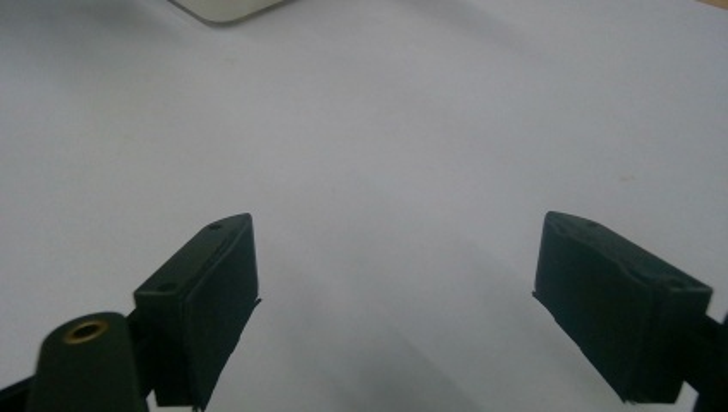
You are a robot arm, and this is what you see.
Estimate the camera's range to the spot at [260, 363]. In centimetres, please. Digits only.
13.3

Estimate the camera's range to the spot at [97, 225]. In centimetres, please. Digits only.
16.8

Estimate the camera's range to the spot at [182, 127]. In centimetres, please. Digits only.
20.9

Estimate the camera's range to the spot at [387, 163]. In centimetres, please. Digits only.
19.4

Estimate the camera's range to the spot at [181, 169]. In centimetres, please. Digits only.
19.0

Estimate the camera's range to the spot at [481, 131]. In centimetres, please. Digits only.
21.1

